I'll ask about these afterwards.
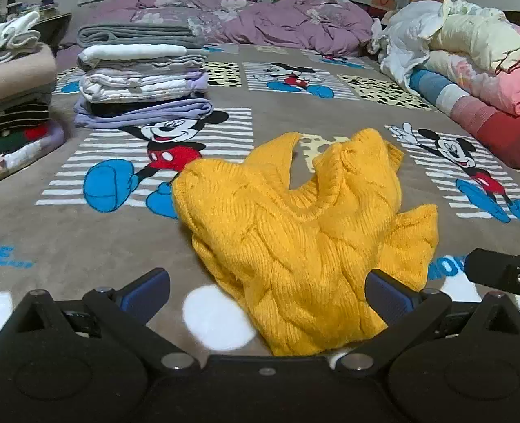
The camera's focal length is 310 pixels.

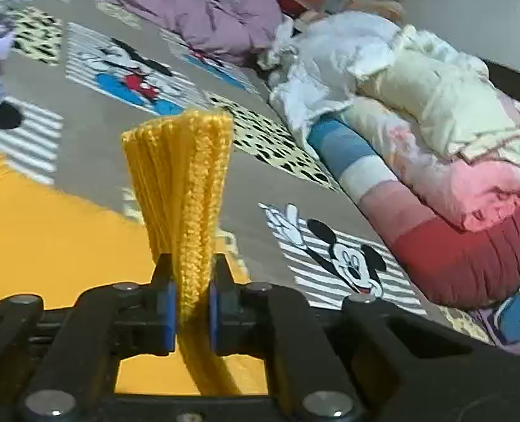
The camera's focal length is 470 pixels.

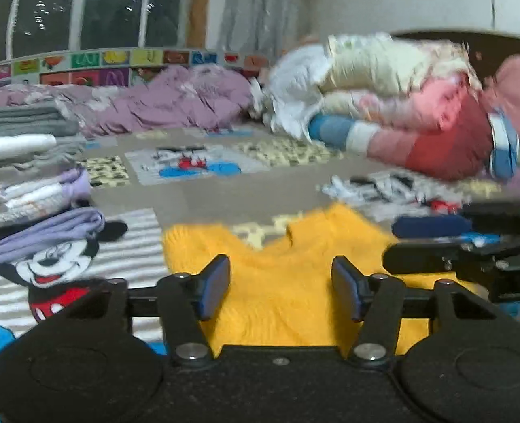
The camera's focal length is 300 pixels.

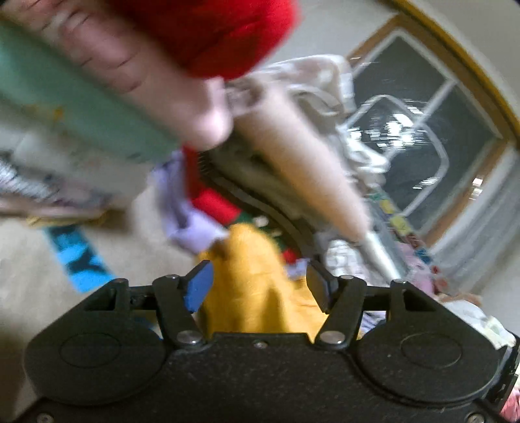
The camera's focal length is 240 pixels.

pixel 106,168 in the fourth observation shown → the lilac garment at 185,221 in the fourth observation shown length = 12.0 centimeters
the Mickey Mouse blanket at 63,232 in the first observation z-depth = 29.6 centimeters
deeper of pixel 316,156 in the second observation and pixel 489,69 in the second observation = Pixel 489,69 in the second observation
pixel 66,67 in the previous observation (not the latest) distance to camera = 120.7 centimeters
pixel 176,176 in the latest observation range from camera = 29.4 centimeters
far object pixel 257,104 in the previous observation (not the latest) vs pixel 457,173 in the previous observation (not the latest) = Pixel 257,104 in the previous observation (not the latest)
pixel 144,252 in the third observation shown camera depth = 33.4 centimeters
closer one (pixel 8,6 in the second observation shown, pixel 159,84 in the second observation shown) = Pixel 8,6 in the second observation shown
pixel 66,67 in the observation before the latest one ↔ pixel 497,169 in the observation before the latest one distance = 188.2 centimeters
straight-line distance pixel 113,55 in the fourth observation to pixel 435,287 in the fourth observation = 220.5 centimeters
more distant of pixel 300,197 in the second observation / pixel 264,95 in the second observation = Pixel 264,95 in the second observation
